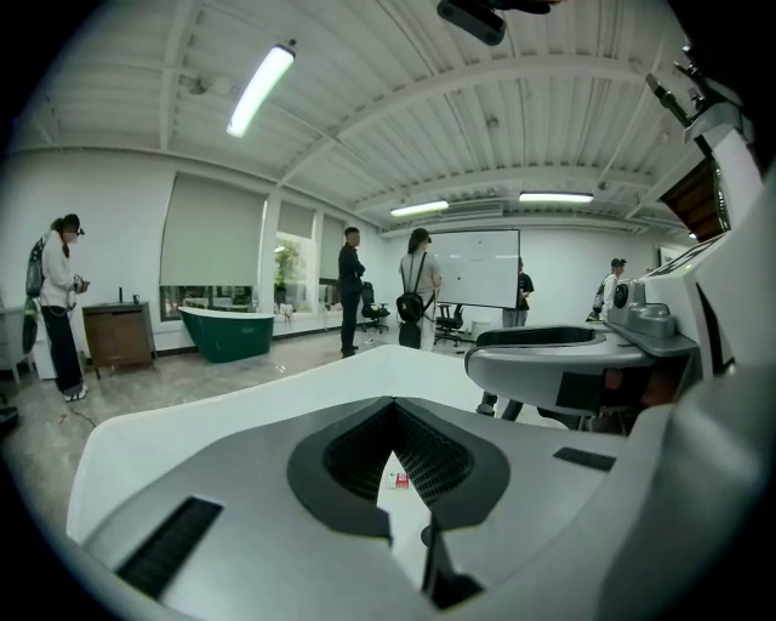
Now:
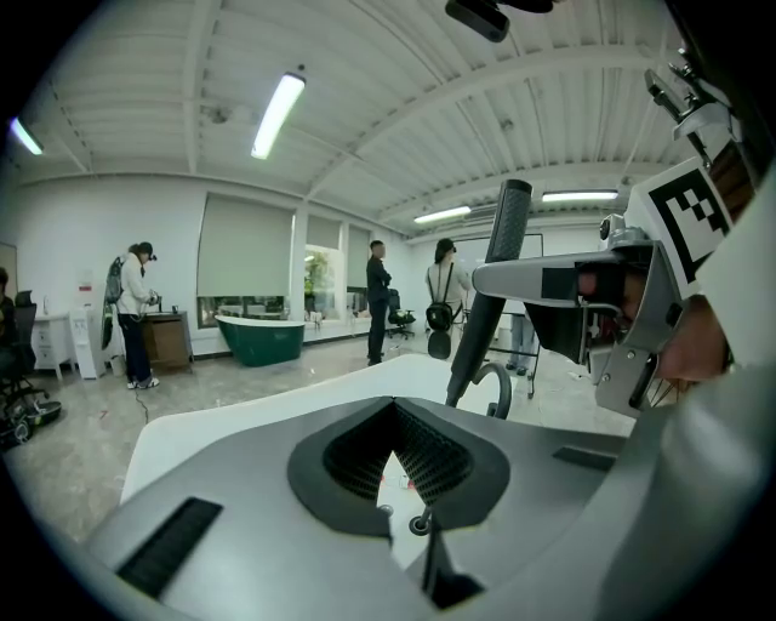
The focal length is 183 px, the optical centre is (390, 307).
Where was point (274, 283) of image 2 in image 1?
[243, 272]
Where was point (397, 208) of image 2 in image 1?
[374, 199]
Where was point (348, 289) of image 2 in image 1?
[320, 281]
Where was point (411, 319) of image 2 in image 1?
[385, 313]
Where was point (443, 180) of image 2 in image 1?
[423, 173]
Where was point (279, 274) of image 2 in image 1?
[248, 263]
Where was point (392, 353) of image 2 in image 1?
[366, 347]
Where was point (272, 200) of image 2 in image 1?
[244, 183]
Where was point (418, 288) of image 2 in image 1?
[393, 281]
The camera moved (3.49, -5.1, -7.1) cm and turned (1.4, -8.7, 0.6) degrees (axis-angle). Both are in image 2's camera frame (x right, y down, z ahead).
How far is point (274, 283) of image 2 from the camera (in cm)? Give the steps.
Match in image 1: (243, 272)
Lens distortion: too large to triangulate
Depth by eye: about 283.7 cm
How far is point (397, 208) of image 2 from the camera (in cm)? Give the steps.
Match in image 1: (374, 199)
Lens distortion: too large to triangulate
Depth by eye: about 349.4 cm
